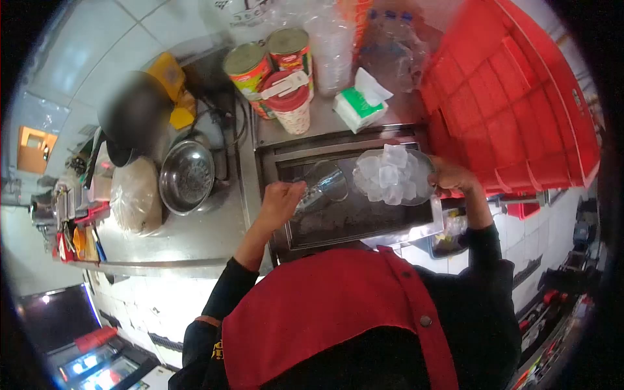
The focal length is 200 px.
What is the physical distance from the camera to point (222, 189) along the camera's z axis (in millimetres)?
531

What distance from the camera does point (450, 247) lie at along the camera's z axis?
892 mm

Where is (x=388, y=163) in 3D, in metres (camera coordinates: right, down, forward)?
(0.152, -0.060, 0.351)

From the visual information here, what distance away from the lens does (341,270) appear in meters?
0.245

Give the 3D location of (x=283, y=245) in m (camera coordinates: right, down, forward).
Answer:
(-0.066, 0.136, 0.536)

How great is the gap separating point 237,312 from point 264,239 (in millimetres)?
135

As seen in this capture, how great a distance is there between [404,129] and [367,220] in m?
0.400

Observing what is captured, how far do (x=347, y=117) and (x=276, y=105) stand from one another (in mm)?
202

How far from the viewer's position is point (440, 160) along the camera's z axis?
0.329 m

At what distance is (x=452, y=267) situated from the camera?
1.220 meters

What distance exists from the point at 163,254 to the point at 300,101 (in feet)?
2.169

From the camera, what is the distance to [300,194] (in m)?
0.341

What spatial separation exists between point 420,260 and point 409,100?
4.091 ft

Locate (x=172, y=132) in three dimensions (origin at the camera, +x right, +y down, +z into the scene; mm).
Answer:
(-433, -204, 508)

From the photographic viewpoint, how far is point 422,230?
511 mm

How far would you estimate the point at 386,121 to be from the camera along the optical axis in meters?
0.502

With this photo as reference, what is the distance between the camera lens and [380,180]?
362 millimetres

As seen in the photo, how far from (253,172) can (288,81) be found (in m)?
0.250
